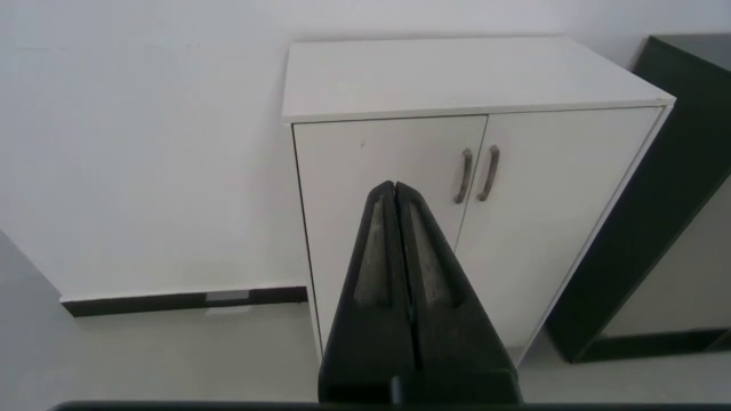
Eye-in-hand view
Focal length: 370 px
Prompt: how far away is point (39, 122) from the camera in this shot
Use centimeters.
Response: 65.1 centimeters.

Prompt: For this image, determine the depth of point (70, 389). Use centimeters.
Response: 87.4 centimeters.

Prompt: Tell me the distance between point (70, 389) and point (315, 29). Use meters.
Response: 0.992 meters.

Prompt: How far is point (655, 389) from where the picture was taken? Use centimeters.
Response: 90.3 centimeters.

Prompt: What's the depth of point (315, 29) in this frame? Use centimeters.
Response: 59.9 centimeters.

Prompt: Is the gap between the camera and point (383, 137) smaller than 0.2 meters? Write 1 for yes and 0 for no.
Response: 0

